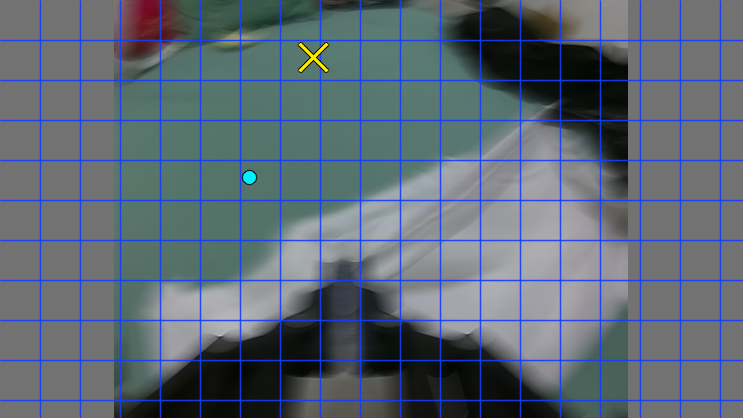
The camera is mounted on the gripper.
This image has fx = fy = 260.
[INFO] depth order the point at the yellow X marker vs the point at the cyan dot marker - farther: The point at the yellow X marker
